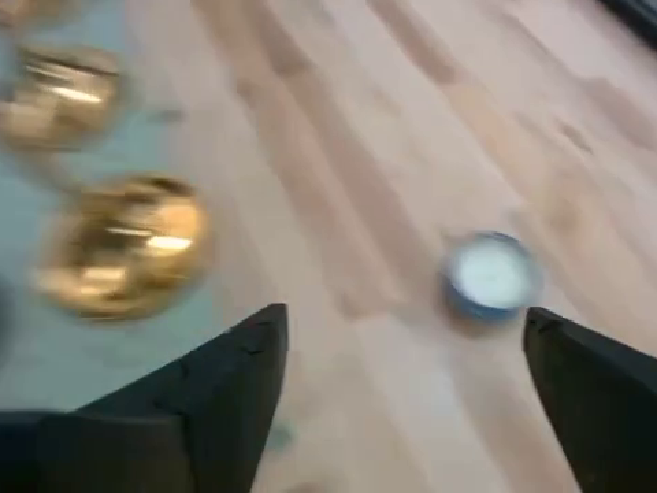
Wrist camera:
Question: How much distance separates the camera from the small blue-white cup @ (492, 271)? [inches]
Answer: 11.3

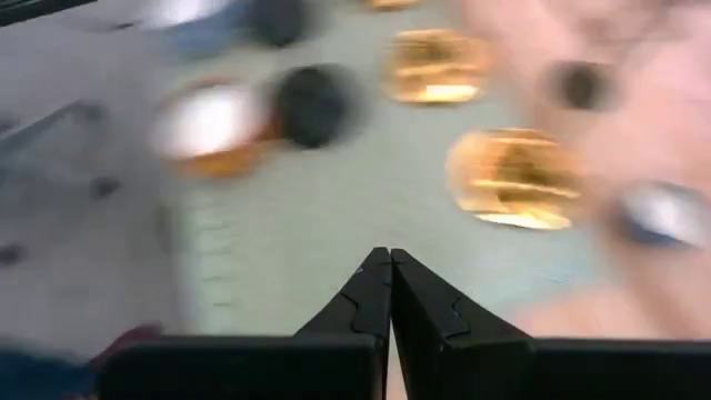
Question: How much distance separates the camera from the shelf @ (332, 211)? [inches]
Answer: 8.8

